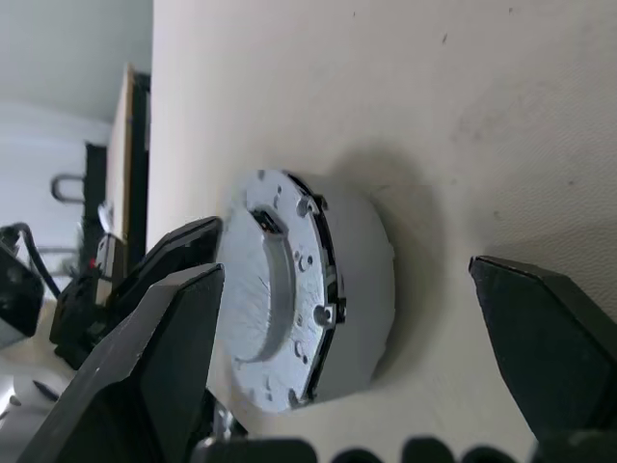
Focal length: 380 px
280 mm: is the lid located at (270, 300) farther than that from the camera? no
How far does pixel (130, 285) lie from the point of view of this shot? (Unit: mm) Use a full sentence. Relative to the camera, pixel (130, 285) sits at a depth of 191 mm.
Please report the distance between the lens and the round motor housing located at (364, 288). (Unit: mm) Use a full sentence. The round motor housing located at (364, 288) has a depth from the camera of 107 mm.
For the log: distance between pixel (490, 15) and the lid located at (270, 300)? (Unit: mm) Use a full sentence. Pixel (490, 15) and the lid located at (270, 300) sit about 97 mm from each other.
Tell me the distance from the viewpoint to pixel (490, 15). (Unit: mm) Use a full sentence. Pixel (490, 15) is at a depth of 94 mm.
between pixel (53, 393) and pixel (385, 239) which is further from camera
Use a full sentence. Of the two, pixel (53, 393) and pixel (385, 239), the farther is pixel (53, 393).
